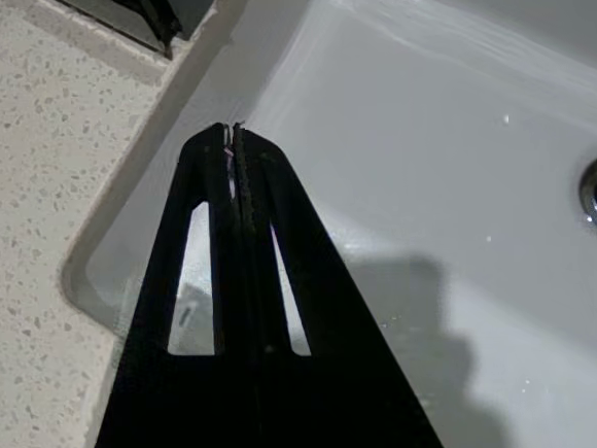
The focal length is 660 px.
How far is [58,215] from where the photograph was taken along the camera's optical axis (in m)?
0.323

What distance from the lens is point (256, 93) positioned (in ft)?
1.498

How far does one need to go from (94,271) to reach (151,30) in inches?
5.19

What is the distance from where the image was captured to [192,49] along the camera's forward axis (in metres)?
0.337

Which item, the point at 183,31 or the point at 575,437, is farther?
the point at 575,437

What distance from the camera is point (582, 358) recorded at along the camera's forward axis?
445 millimetres

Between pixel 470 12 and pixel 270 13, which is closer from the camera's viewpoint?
pixel 270 13

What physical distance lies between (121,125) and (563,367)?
1.003ft

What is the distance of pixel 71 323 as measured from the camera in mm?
315

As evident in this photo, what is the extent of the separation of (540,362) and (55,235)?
30.5 centimetres

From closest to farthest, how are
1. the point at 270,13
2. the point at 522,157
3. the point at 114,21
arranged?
the point at 114,21 → the point at 270,13 → the point at 522,157

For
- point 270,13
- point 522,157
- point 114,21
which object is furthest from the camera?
point 522,157

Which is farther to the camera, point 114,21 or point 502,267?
point 502,267

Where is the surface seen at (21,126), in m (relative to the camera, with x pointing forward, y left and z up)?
(0.332, 0.147, 0.052)

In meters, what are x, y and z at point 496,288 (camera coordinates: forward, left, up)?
(0.455, -0.123, -0.040)

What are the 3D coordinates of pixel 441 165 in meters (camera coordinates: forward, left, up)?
(0.470, -0.093, 0.041)

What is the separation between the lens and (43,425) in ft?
1.012

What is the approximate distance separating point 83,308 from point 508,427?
269 millimetres

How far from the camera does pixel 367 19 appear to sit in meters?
0.482

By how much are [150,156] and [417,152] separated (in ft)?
0.649

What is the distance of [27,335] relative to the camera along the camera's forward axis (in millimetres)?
315

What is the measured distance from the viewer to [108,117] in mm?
329

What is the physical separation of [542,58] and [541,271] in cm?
14.3
